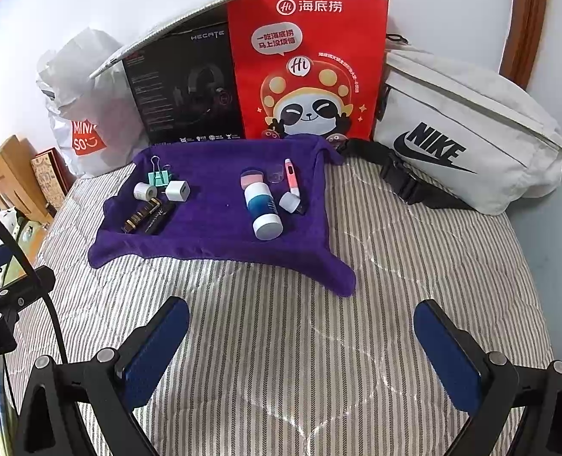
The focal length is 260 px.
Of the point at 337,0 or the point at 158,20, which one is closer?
the point at 337,0

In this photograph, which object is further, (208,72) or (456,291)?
(208,72)

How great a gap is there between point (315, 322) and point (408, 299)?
4.49 inches

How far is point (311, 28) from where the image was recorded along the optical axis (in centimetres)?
29.4

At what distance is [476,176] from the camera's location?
30.4 centimetres

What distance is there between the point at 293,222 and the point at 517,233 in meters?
0.508

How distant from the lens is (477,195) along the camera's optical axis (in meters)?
0.321

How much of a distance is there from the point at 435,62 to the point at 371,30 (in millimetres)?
104

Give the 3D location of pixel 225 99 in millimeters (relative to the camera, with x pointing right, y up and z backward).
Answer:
(-99, 221, -412)

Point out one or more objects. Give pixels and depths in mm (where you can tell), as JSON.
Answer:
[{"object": "purple towel", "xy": [211, 242], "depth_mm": 307}, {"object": "clear case", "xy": [276, 177]}, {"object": "green binder clip", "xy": [158, 176], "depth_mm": 418}, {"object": "white Nike waist pack", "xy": [467, 130], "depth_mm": 284}, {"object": "red paper bag", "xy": [309, 62], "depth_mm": 336}, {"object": "white charger plug", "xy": [177, 190], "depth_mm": 378}]

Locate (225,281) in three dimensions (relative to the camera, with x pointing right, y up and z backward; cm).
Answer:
(-6.8, -6.5, -31.5)

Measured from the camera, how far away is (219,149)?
43.4 centimetres

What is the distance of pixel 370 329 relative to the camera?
0.262m

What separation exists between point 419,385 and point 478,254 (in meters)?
0.208

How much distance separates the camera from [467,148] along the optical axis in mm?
295

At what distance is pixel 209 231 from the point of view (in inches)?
14.08

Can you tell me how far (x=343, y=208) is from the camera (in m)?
0.370
